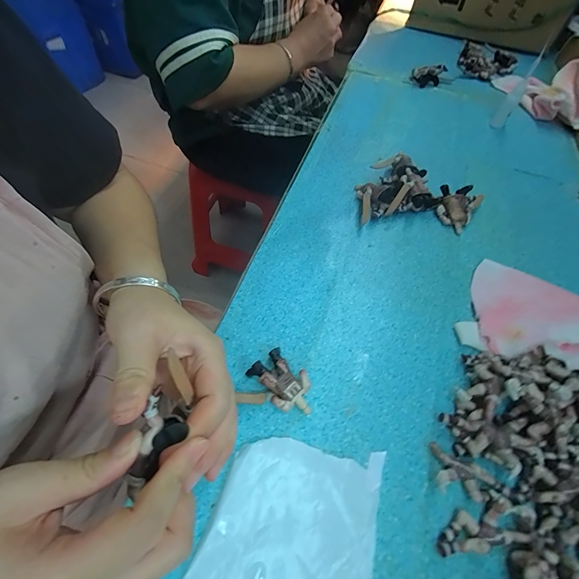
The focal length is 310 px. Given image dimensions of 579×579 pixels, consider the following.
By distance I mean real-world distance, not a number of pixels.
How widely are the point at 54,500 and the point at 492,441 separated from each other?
28.2 centimetres

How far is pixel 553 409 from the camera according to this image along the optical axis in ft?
0.79

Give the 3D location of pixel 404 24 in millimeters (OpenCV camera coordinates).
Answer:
(265, -611, 705)

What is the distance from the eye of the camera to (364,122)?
503 mm

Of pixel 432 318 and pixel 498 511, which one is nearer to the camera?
pixel 498 511

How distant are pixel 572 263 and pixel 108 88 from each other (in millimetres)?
2098

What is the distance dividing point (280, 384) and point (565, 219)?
17.17 inches

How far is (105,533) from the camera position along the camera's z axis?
125 millimetres

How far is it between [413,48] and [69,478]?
921 millimetres

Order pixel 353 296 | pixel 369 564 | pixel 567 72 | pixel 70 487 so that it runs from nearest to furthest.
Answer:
pixel 70 487 → pixel 369 564 → pixel 353 296 → pixel 567 72

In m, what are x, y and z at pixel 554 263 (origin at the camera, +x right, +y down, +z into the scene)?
(0.310, -0.030, 0.357)

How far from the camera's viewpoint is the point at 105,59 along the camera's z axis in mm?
1574

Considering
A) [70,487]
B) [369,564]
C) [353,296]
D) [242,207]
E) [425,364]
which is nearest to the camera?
[70,487]

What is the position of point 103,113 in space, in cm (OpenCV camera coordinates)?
(-100.8, -95.3, 165.9)

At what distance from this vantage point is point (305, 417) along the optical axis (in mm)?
260

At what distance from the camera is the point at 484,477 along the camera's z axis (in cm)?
23.3

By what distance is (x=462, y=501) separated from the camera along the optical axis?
0.768ft

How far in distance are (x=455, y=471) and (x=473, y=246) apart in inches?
10.06

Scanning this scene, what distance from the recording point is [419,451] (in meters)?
0.25

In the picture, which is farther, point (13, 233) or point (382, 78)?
point (382, 78)

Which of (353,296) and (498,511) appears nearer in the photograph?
(498,511)

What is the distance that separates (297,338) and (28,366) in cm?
20.2

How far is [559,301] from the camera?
1.056 ft
